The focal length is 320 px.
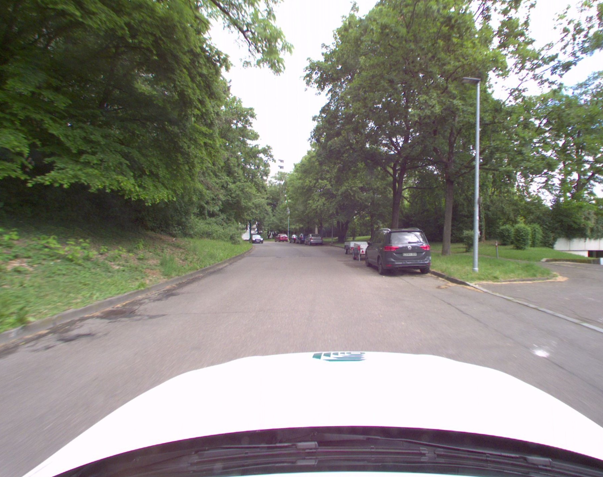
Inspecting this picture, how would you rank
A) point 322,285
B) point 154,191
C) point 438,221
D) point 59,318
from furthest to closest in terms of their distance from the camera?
point 438,221, point 154,191, point 322,285, point 59,318

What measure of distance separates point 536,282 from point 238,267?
11.7 meters

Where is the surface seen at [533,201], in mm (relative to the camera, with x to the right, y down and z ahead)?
(21995, -3458, 28501)

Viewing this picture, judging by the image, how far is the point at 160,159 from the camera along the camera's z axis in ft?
40.4

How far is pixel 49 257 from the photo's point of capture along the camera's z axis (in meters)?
8.64

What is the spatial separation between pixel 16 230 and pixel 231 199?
2222 cm

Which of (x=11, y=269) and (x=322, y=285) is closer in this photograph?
(x=11, y=269)

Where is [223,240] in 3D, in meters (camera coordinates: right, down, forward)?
(-6.42, 0.18, 28.11)

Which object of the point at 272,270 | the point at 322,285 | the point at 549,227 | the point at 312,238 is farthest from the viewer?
the point at 312,238

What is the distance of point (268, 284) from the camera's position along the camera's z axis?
984 cm

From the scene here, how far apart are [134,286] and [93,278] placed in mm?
899

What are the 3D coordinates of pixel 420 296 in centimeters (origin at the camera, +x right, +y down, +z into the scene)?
(279, 134, 735)

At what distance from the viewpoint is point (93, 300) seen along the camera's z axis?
7.17 metres

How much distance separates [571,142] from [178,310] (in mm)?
15073

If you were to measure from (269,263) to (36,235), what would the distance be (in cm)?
887

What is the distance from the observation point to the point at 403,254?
1067 centimetres

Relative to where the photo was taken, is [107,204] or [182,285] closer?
[182,285]

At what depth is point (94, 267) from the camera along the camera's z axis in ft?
30.5

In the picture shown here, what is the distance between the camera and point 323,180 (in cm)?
3955

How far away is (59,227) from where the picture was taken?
11773 millimetres

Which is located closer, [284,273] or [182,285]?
[182,285]

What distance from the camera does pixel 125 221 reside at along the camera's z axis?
15.4m

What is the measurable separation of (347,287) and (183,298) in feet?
13.7
